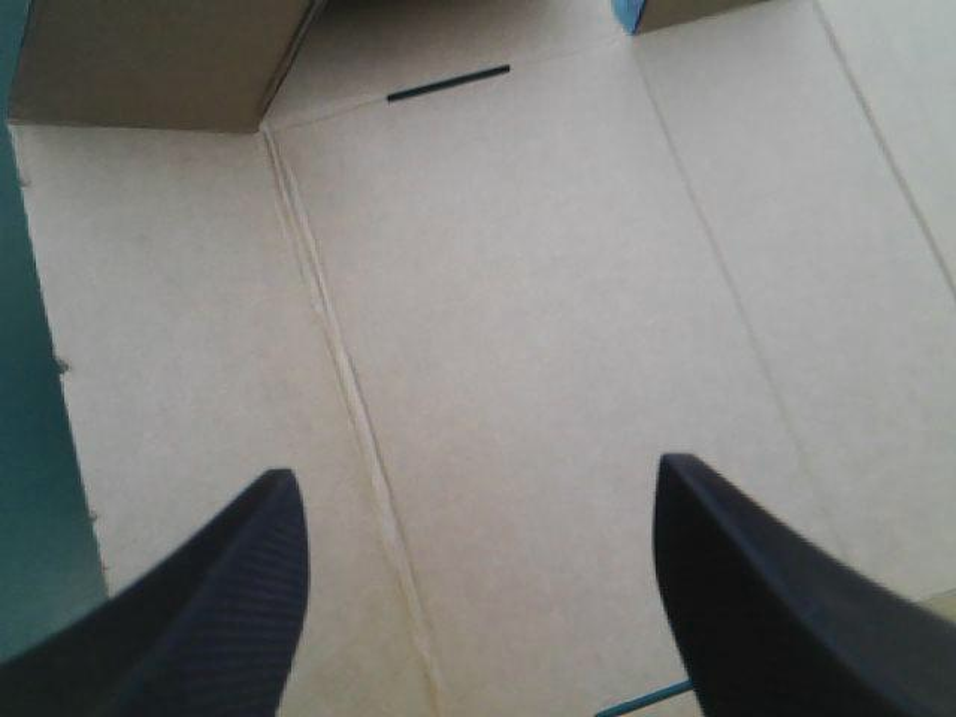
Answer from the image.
Q1. Is the separation between the sheet near (23,450) and the tool tip below 46 cm? (yes/no)
A1. Yes.

